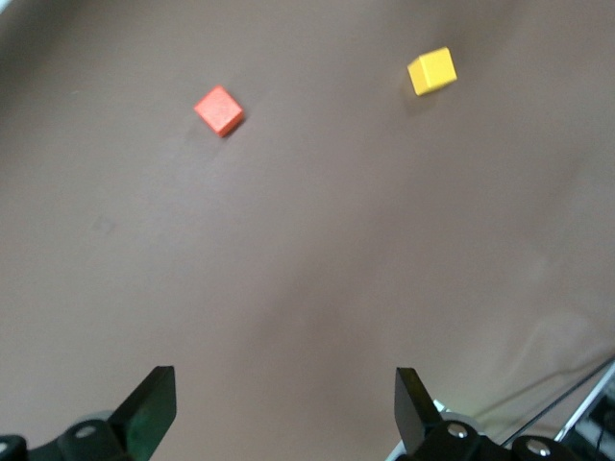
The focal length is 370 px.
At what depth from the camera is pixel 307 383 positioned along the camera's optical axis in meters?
0.642

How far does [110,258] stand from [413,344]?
0.529 metres

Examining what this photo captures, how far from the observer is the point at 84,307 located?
56.9 centimetres

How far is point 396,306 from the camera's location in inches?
25.84

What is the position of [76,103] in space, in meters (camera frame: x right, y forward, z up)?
(-0.342, 0.539, 0.192)

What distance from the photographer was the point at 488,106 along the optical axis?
25.52 inches

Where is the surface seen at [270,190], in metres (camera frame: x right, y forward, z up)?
(-0.064, 0.599, 0.071)

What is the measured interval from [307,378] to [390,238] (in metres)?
0.281

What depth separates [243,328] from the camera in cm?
61.4

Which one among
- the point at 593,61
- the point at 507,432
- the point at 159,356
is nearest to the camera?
the point at 159,356

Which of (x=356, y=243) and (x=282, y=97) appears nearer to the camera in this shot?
(x=282, y=97)

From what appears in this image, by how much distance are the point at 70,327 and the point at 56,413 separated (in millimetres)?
139

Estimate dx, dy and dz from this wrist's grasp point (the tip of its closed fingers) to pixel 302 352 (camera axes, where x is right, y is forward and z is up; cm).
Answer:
(-0.4, 47.1, -14.0)

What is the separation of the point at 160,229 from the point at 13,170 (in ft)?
0.717

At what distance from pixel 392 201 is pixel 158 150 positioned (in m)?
0.385

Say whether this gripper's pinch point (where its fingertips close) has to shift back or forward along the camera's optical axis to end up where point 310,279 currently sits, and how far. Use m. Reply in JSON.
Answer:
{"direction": "forward", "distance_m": 0.461}

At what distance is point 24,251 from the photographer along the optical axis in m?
0.547

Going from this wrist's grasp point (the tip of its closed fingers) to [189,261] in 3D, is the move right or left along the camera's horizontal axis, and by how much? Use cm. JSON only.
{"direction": "left", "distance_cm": 18.1}

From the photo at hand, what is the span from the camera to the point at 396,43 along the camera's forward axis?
60.9cm

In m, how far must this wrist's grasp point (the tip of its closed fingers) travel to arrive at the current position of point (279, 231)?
0.451

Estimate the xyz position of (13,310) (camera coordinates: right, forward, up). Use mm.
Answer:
(-444, 553, -114)

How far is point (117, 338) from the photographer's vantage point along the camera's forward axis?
58.2 centimetres

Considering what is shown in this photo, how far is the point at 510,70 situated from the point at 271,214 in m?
0.489

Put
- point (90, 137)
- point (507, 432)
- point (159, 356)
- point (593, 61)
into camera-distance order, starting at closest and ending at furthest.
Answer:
1. point (90, 137)
2. point (159, 356)
3. point (593, 61)
4. point (507, 432)

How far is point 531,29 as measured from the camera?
64.7 cm

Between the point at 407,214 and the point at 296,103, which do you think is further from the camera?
the point at 407,214

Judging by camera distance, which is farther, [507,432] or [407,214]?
[507,432]
